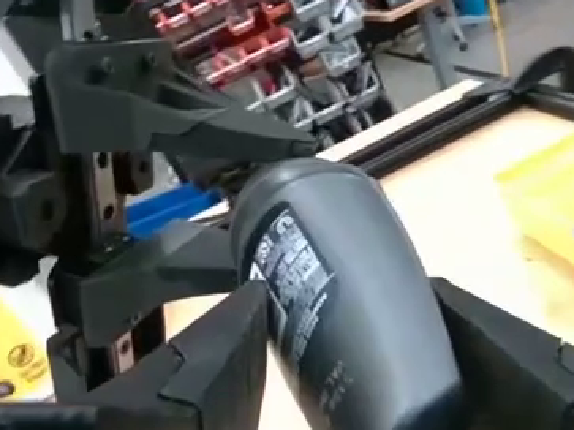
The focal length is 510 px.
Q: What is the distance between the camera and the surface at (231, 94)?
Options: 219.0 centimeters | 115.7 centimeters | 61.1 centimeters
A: 219.0 centimeters
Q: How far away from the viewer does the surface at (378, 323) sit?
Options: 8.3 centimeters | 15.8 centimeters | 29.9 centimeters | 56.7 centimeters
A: 8.3 centimeters
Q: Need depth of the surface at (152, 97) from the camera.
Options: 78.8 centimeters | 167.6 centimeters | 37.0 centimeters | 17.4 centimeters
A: 17.4 centimeters
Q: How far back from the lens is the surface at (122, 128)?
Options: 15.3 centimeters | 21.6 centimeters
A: 15.3 centimeters
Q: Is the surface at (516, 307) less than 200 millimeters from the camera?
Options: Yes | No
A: No
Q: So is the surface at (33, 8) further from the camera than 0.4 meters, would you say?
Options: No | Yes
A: No
